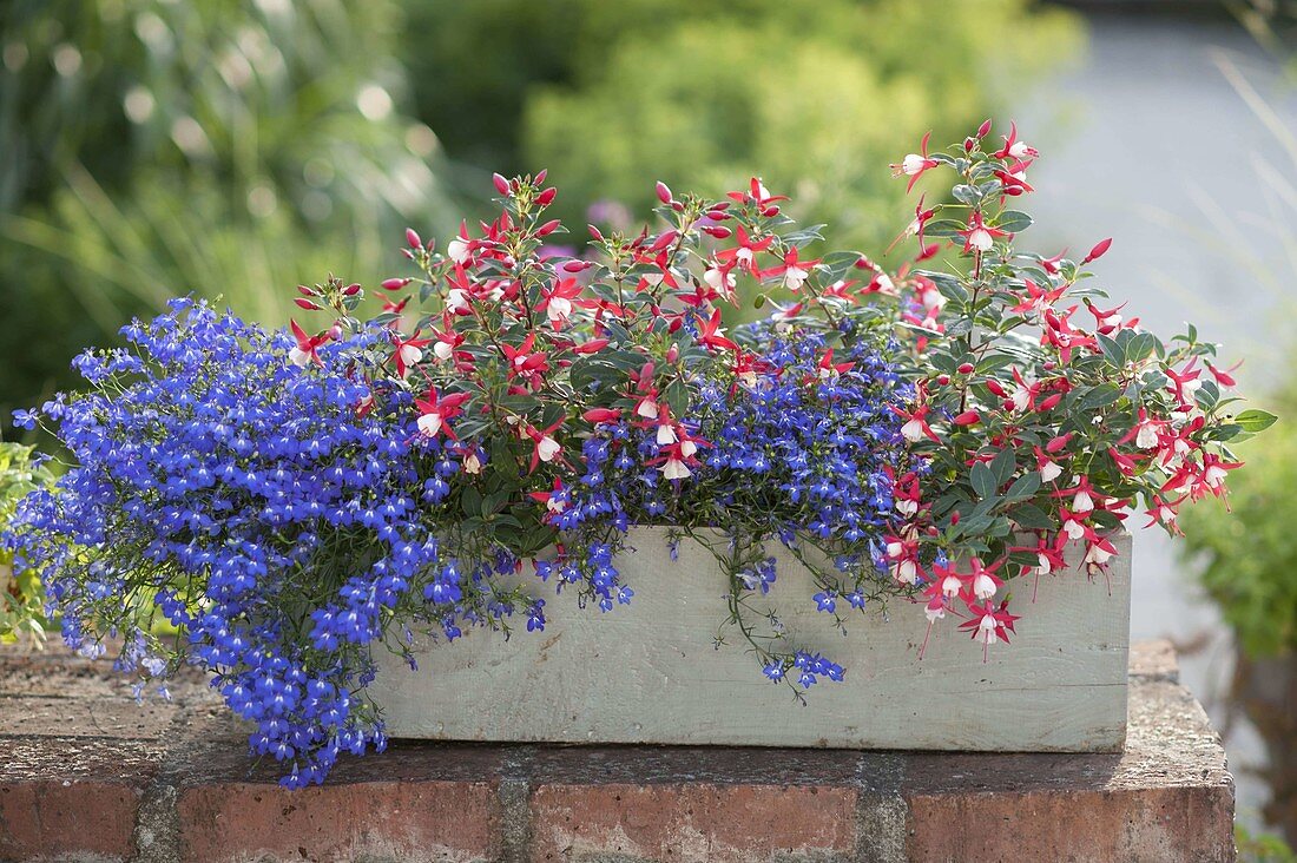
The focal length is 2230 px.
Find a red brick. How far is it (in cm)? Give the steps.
Location: (340, 822)
Edge pixels: (182, 822), (498, 822)
Apparent span = 498 - 182 = 316 px
Physical span ≈ 23.9 cm
Distance = focal length * physical span / apparent span = 2230 * 23.9 / 316 = 168.7 cm
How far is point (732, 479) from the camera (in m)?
1.704
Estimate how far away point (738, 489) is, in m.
1.680
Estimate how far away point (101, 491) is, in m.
1.685
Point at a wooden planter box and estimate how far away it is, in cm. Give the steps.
Location: (733, 694)
Edge pixels: (380, 673), (1123, 664)
Apparent span = sqrt((1123 - 380)^2 + (673 - 664)^2) = 743 px
Physical span ≈ 57.5 cm
Distance = focal length * physical span / apparent span = 2230 * 57.5 / 743 = 172.6 cm
